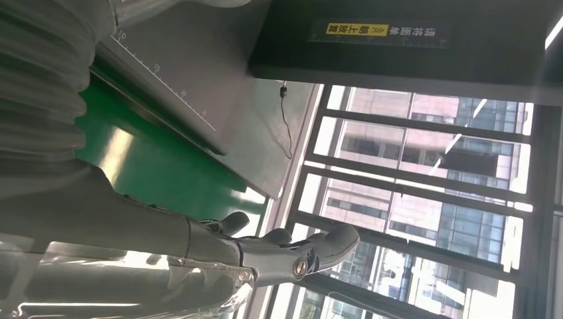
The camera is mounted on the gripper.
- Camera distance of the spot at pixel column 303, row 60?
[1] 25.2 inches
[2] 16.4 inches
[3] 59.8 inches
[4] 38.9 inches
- 2
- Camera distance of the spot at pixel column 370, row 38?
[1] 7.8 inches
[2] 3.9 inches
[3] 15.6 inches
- 3
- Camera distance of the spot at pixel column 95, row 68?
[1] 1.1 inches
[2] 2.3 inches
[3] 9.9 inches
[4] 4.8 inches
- 3
